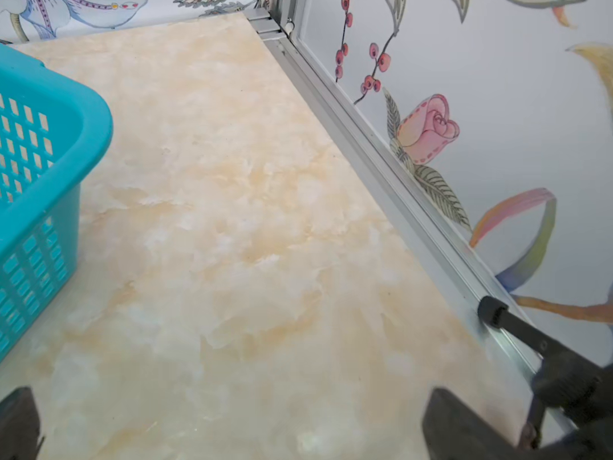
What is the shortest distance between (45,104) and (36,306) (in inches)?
3.92

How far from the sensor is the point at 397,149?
419mm

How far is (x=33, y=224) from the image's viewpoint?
0.400ft

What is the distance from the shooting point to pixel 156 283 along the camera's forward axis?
22.9 cm

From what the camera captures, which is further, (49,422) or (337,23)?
(337,23)

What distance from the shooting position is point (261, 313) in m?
0.24

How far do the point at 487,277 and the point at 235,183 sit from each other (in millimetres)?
210

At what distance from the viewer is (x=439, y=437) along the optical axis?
0.332 ft

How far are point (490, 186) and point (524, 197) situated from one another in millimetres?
28

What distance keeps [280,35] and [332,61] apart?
0.07m

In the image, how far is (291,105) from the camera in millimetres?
350

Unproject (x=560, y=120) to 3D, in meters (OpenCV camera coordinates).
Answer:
(0.164, -0.070, 0.285)

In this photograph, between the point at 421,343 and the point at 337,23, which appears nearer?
the point at 421,343

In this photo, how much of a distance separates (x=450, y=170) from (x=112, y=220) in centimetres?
29.4

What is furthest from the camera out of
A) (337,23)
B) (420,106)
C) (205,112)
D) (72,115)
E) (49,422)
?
(337,23)

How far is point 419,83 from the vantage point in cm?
37.4

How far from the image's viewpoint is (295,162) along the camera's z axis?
312mm

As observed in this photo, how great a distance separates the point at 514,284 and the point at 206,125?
281 mm

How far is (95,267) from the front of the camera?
225mm

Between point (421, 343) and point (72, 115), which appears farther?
point (421, 343)

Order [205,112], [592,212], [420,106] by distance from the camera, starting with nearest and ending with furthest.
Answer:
[592,212] < [205,112] < [420,106]

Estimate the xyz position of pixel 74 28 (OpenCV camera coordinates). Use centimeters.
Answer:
(-26.4, -21.4, 38.0)

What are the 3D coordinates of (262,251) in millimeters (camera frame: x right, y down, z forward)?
(-32, 13, 260)
